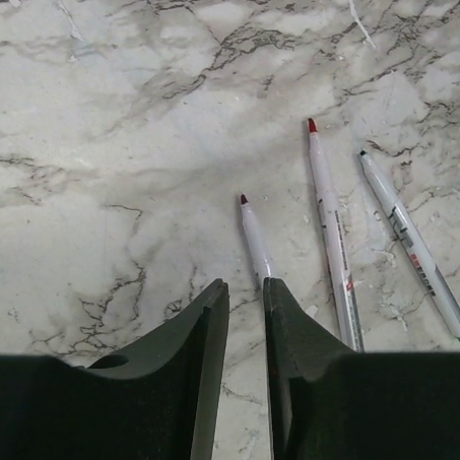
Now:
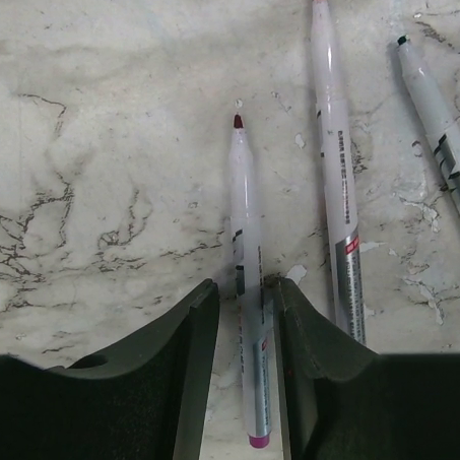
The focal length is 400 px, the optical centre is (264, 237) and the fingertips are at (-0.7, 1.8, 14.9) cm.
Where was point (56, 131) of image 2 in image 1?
[133, 230]
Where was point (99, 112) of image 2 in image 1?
[167, 212]
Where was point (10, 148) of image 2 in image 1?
[96, 247]
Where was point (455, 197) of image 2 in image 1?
[404, 243]
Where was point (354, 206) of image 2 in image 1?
[347, 258]
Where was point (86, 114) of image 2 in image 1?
[157, 215]
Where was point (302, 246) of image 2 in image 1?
[313, 291]
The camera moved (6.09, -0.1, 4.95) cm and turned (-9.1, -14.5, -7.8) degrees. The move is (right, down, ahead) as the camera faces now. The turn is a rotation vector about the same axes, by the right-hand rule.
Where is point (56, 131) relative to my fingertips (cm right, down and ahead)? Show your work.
Match in image 1: (133, 230)
Lens distortion: small
With the camera's turn undone = (133, 230) rotated by (9.1, 14.5, 7.8) degrees = (243, 157)
Disparity in x = 243 − 56 = 187 px
Pixels from centre = 243 − 264 = -21 px
Depth = (focal length × move right − pixels from centre × move ahead) / disparity = (400 × 6.09 − (-21) × 4.95) / 187 = (2436 − (-103.95)) / 187 = 2539.95 / 187 = 13.6 cm
Right of the camera ≈ -7.2 cm
Down from the camera ≈ -3.7 cm
Offset = (right, down, depth) − fingertips = (-7.2, -3.7, 13.6) − (-0.7, 1.8, 14.9) = (-6.5, -5.5, -1.3) cm
Would closing now pinch that exact spot? no
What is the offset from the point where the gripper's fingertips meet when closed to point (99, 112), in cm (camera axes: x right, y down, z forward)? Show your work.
Match in image 1: (167, 212)
Lens distortion: small
With the camera's turn undone = (167, 212) rotated by (9.1, 14.5, 7.8) degrees = (277, 142)
Disparity in x = 277 − 99 = 178 px
Pixels from centre = 277 − 264 = 13 px
Depth = (focal length × move right − pixels from centre × move ahead) / disparity = (400 × 6.09 − 13 × 4.95) / 178 = (2436 − 64.35) / 178 = 2371.65 / 178 = 13.3 cm
Right of the camera = (x − centre x) × depth / focal length = (99 − 264) × 13.3 / 400 = -5.5 cm
Down from the camera = (y − centre y) × depth / focal length = (112 − 237) × 13.3 / 400 = -4.2 cm
Offset = (right, down, depth) − fingertips = (-5.5, -4.2, 13.3) − (-0.7, 1.8, 14.9) = (-4.8, -6.0, -1.6) cm
Would closing now pinch that exact spot? no
